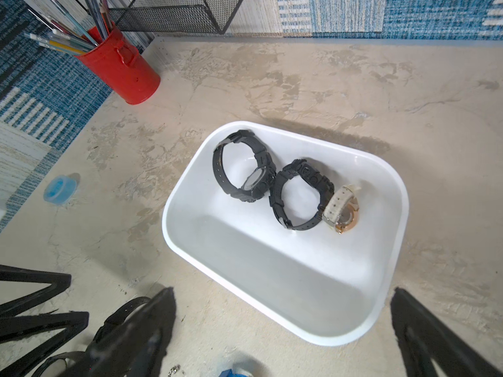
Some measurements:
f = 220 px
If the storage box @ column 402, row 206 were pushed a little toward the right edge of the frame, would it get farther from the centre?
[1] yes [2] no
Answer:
[1]
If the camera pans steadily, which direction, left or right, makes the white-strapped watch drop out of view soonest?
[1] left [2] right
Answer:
[1]
